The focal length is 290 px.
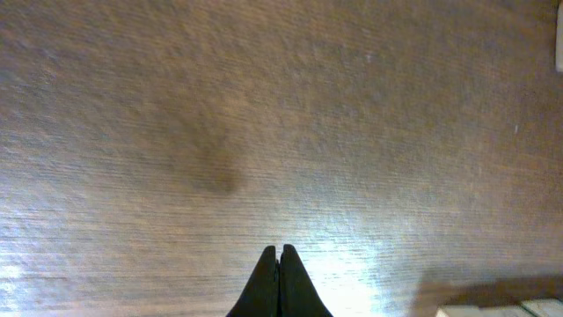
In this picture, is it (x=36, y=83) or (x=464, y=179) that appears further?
(x=464, y=179)

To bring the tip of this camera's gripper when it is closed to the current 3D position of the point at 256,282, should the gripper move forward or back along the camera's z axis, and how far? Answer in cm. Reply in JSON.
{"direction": "back", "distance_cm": 2.6}

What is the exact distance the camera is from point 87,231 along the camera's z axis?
0.104 meters

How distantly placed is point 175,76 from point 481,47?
0.128 meters

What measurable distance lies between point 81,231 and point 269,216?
70mm

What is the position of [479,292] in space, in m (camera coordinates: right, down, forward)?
(0.115, 0.078, 0.165)

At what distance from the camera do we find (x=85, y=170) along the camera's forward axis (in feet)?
0.324

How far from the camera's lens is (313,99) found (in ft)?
0.366

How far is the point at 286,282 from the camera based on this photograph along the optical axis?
68 millimetres

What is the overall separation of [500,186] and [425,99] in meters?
0.069

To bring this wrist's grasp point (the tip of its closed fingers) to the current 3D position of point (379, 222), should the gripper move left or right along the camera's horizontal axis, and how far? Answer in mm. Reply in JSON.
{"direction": "right", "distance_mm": 47}

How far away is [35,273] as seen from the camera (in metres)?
0.103

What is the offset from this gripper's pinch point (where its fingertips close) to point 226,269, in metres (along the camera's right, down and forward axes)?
(-0.023, 0.013, 0.026)

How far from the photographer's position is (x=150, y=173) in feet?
0.342

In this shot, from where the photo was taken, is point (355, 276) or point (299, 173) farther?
point (355, 276)

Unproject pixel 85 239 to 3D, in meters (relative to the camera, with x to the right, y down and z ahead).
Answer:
(-0.073, 0.029, 0.105)

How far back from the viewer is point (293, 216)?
0.402 feet

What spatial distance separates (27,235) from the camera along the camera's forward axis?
100mm

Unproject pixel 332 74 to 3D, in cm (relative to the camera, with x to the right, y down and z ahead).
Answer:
(1.9, -3.3, 11.1)

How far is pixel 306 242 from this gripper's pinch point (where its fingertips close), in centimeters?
3.4

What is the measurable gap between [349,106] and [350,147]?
0.017 meters

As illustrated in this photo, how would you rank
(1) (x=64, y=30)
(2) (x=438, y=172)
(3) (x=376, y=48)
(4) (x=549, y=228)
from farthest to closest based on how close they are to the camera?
1. (4) (x=549, y=228)
2. (2) (x=438, y=172)
3. (3) (x=376, y=48)
4. (1) (x=64, y=30)

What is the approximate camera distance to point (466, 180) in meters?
0.140

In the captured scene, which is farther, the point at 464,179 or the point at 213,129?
the point at 464,179

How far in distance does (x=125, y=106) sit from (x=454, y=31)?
132 mm

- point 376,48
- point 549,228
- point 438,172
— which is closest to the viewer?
point 376,48

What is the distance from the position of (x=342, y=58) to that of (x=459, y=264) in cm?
12.9
